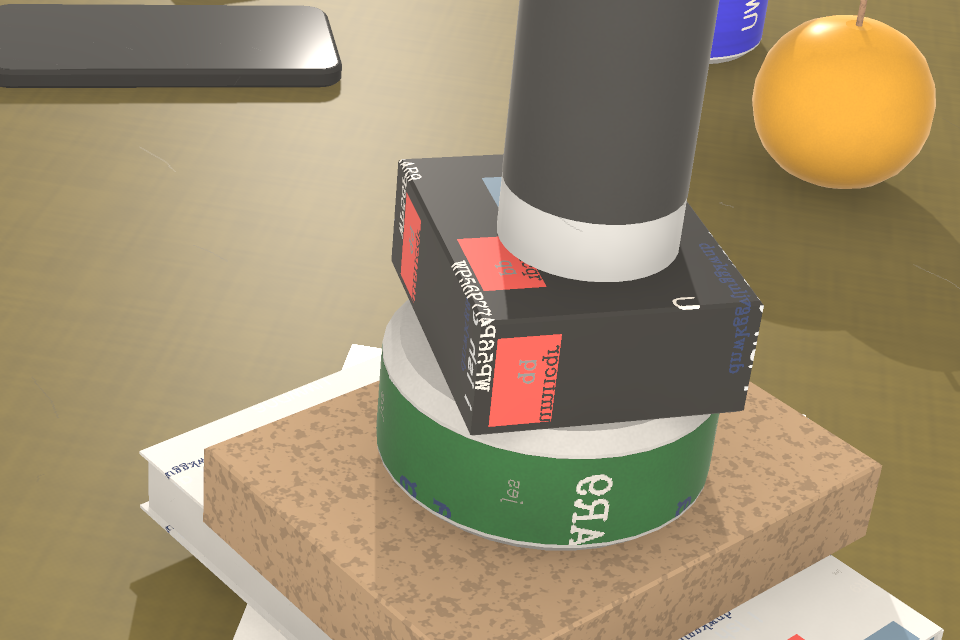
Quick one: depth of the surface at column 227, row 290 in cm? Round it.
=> approximately 65 cm
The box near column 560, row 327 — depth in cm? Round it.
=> approximately 42 cm
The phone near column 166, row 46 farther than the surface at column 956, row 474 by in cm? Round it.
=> approximately 20 cm
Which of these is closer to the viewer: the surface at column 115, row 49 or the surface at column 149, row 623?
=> the surface at column 149, row 623
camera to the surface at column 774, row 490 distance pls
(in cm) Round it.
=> approximately 48 cm
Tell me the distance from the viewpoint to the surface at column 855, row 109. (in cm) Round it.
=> approximately 71 cm
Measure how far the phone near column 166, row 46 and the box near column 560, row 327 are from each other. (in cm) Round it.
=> approximately 41 cm
